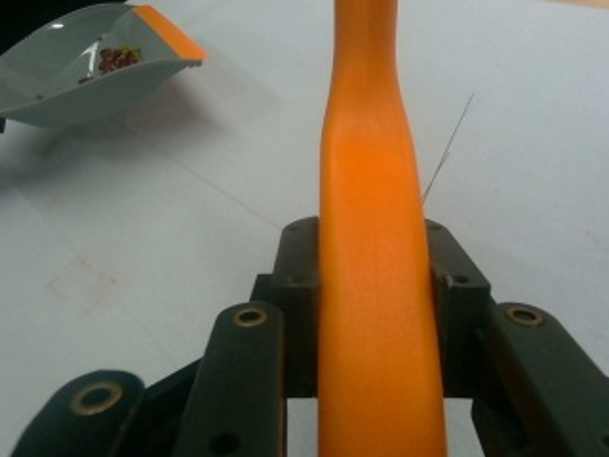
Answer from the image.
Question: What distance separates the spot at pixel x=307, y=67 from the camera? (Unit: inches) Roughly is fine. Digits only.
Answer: 14

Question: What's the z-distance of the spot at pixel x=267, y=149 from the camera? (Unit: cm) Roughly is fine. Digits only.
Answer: 29

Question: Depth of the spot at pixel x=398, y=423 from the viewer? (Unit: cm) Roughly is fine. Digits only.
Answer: 7

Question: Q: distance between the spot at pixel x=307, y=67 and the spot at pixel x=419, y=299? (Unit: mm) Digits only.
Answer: 309

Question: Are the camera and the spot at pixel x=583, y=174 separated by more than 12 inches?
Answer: No

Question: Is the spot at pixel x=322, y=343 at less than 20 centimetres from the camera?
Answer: Yes

